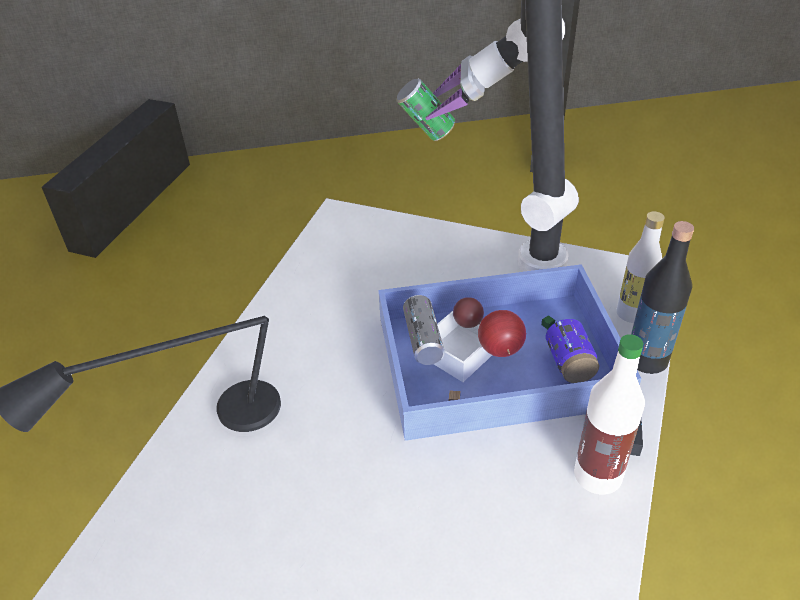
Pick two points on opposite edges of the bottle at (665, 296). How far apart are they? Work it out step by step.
Actual span ~ 7.3 cm
Endpoints: (642, 291), (687, 302)
Span in pixels = sqrt((687 - 642)**2 + (302 - 291)**2) = 46 px
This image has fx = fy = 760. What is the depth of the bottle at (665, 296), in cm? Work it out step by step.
Distance = focal length * actual span / span in pixels = 760 * 7.3 / 46 = 120.6 cm
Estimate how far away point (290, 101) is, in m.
3.633
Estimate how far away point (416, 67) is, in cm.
364.0
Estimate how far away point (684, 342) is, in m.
2.701
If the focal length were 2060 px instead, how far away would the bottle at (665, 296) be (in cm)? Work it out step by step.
Distance = focal length * actual span / span in pixels = 2060 * 7.3 / 46 = 326.9 cm
